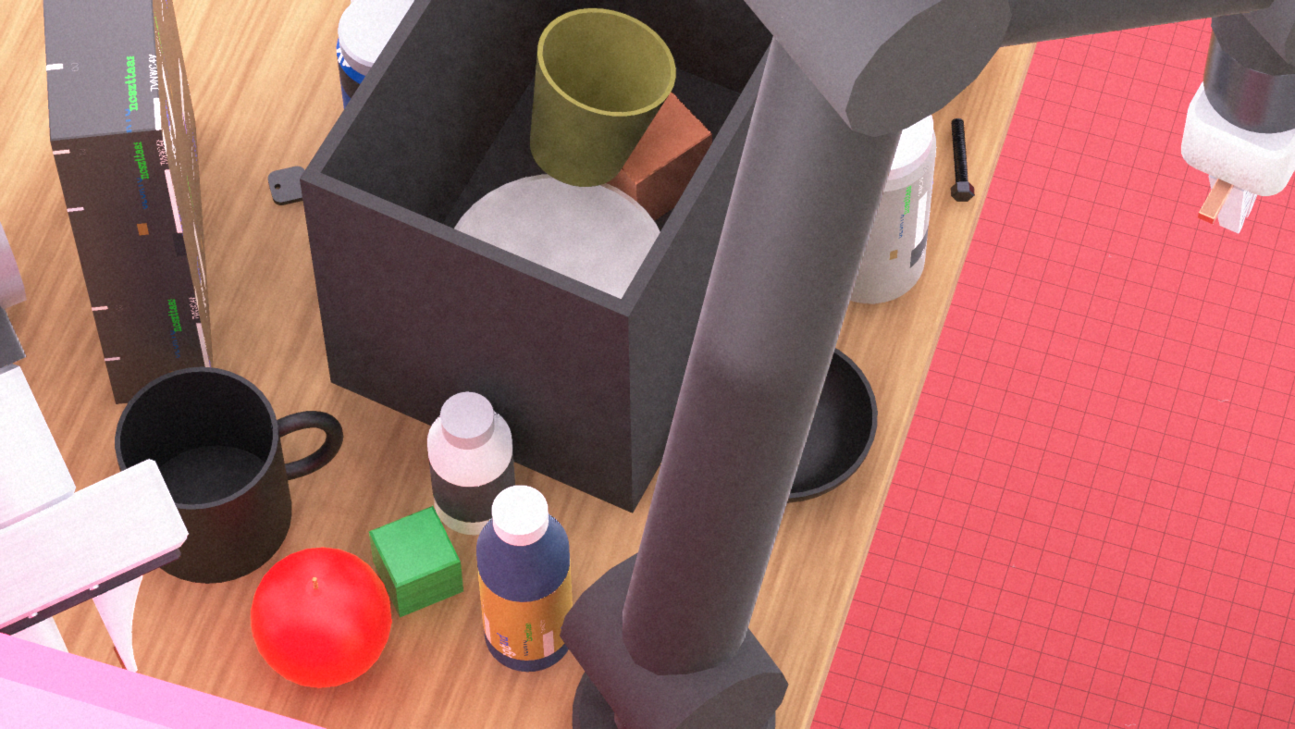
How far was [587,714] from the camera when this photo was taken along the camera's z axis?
216.8 centimetres

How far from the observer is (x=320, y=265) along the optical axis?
7.222 feet

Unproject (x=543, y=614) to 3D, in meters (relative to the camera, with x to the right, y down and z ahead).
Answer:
(-0.058, 0.138, 2.164)

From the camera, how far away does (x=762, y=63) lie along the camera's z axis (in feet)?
7.105

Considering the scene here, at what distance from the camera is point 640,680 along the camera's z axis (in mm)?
2073

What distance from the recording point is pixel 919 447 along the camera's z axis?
10.085ft

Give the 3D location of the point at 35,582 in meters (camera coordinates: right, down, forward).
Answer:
(-0.308, 0.110, 1.969)

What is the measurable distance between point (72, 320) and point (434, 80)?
0.276 m

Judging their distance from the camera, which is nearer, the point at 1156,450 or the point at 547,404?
the point at 547,404

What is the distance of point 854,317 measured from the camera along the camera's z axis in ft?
7.673

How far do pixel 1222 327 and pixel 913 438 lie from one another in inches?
10.64

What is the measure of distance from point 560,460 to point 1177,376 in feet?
3.177

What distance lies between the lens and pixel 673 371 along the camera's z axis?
2228 mm

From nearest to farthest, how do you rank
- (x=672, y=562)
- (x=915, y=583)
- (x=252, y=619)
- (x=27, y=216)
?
1. (x=672, y=562)
2. (x=252, y=619)
3. (x=27, y=216)
4. (x=915, y=583)

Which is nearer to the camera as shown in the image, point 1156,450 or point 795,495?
point 795,495

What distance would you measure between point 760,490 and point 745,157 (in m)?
0.224

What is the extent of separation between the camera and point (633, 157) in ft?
7.642
